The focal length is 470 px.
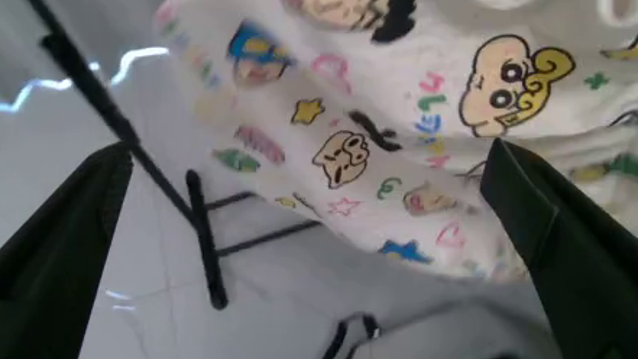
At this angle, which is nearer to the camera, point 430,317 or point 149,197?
point 430,317

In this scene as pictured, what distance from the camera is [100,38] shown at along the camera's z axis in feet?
4.61

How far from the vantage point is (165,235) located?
48.89 inches

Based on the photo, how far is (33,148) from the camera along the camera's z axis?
137.5cm

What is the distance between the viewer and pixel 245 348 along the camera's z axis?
110.9 cm

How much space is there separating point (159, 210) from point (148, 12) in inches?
24.20

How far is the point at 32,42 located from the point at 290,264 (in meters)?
1.01

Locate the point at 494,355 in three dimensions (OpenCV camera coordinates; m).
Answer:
(0.300, 0.306, 0.857)

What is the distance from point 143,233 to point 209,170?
0.827 ft

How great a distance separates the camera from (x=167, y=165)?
4.401 ft

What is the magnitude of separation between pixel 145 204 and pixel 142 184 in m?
0.07

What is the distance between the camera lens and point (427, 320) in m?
0.89

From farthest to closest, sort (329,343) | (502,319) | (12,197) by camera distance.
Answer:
1. (12,197)
2. (329,343)
3. (502,319)

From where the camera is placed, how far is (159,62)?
1.50 m

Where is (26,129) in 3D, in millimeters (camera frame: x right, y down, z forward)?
(-938, -160, 1405)

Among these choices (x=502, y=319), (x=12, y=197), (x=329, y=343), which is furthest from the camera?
(x=12, y=197)

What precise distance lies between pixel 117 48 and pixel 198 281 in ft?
2.73

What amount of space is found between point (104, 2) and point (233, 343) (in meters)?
1.02

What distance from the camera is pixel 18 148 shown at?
1376 millimetres

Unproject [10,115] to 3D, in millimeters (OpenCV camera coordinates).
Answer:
(-1015, -211, 1433)

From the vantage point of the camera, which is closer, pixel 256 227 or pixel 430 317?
pixel 430 317

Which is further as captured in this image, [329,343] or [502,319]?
[329,343]

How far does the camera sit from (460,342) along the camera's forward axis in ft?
2.85
